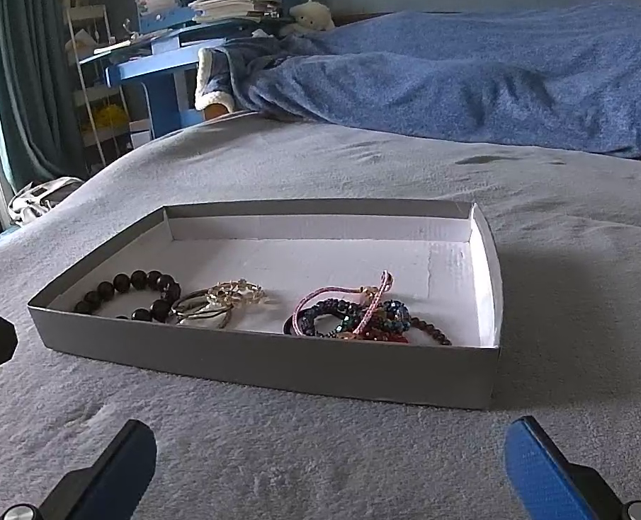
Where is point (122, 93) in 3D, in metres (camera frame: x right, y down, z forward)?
(-1.068, -0.934, 2.089)

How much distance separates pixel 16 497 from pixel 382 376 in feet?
0.62

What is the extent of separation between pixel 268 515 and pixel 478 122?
91.1 cm

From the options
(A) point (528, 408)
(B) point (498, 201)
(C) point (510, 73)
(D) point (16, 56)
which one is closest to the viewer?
(A) point (528, 408)

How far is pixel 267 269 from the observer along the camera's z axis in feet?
1.11

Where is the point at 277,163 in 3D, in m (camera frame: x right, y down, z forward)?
(-0.068, -0.152, 0.674)

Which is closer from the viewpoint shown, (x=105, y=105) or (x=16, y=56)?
(x=16, y=56)

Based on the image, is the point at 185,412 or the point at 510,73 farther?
the point at 510,73

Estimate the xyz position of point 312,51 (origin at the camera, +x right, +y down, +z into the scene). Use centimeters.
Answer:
(-2.5, -64.0, 122.6)

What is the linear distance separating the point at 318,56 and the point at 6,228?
69.32 inches

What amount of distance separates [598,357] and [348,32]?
1.29 m

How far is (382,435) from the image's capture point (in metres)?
0.18

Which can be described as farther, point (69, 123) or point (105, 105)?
point (105, 105)

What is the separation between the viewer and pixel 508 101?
842mm

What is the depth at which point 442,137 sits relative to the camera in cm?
91.2

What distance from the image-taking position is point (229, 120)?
962mm

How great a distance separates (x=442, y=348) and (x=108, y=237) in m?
0.41

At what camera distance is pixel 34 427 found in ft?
0.63

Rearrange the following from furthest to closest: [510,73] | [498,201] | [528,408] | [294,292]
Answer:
[510,73] > [498,201] > [294,292] > [528,408]

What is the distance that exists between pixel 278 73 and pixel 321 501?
108.1cm

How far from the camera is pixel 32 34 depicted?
5.028 ft

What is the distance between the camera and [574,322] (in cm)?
24.0

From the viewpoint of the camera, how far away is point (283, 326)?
0.853 ft
